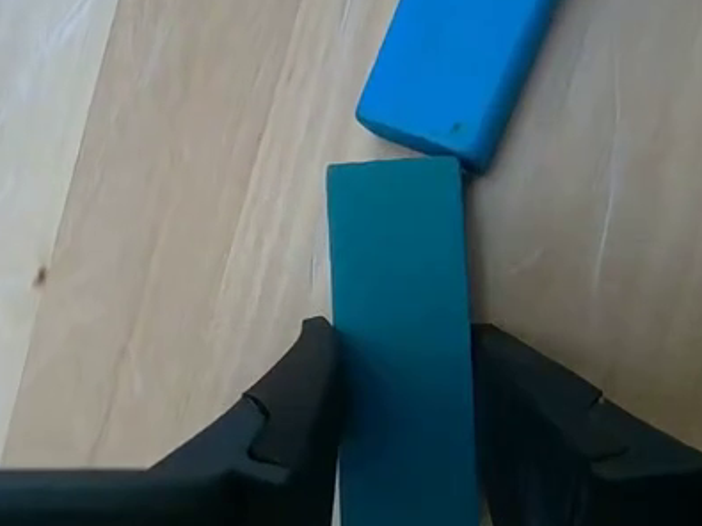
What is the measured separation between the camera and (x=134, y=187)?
5.25 inches

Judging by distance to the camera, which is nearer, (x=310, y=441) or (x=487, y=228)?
(x=310, y=441)

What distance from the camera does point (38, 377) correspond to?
139 mm

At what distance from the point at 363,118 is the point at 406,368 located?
1.78 inches

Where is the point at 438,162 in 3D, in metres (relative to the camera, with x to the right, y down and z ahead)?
(0.015, -0.017, 0.099)

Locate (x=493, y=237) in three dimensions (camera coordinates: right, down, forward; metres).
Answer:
(0.027, -0.005, 0.111)

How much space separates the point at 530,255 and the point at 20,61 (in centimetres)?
13.3

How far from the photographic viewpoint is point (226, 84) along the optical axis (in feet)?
0.419

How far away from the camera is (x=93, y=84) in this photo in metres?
0.137

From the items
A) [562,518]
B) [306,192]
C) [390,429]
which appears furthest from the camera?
[306,192]

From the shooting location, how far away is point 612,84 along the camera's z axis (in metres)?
0.106

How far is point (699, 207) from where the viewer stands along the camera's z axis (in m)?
0.102

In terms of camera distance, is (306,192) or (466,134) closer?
(466,134)

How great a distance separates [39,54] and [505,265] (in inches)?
4.89

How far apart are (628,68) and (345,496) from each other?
0.299ft

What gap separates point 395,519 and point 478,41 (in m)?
0.082

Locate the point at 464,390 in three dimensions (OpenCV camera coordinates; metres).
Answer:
(0.019, 0.021, 0.095)

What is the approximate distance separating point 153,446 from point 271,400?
7.0cm

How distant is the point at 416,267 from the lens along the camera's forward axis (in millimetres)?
98

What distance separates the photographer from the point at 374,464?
3.78 inches

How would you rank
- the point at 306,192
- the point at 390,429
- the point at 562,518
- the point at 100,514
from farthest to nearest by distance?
1. the point at 306,192
2. the point at 390,429
3. the point at 562,518
4. the point at 100,514

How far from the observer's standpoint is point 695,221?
10.2 cm

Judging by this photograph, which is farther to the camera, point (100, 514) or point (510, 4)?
point (510, 4)
